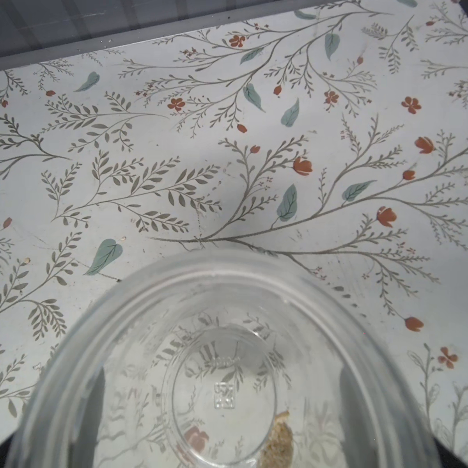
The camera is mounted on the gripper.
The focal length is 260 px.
Please find the distance between the lid and the gripper's fingertips. Report lengths in millimeters. Leave out the unit.
Answer:
90
